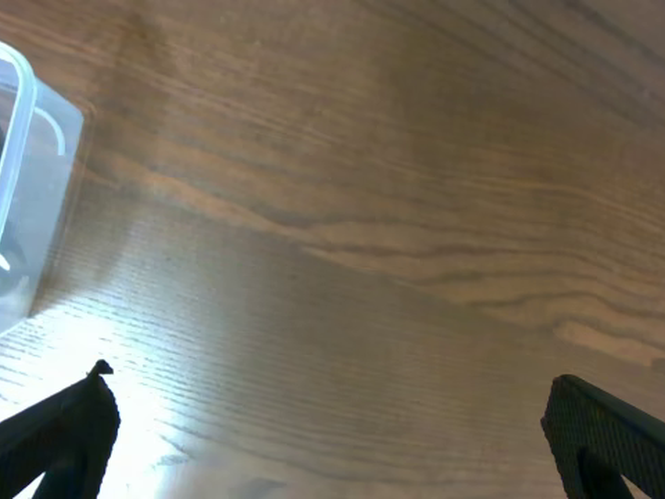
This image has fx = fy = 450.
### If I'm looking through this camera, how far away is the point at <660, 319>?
39.1 cm

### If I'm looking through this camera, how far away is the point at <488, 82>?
35.5 cm

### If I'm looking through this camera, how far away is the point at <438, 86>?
35.0 cm

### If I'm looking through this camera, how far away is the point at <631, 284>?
38.5 cm

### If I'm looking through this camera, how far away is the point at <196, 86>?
32.5 cm

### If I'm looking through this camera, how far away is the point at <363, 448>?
36.3 cm

